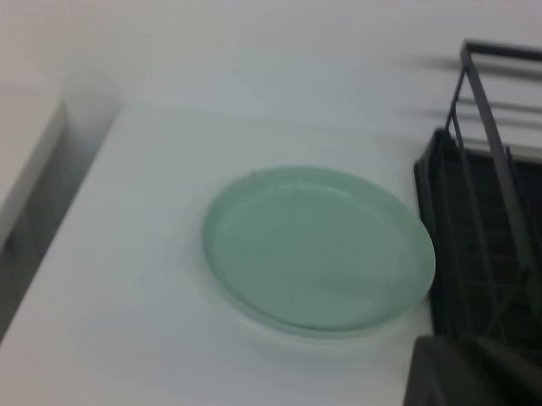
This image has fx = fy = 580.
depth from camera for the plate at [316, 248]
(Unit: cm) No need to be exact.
49 centimeters
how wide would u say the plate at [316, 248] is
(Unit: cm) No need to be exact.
19 centimeters
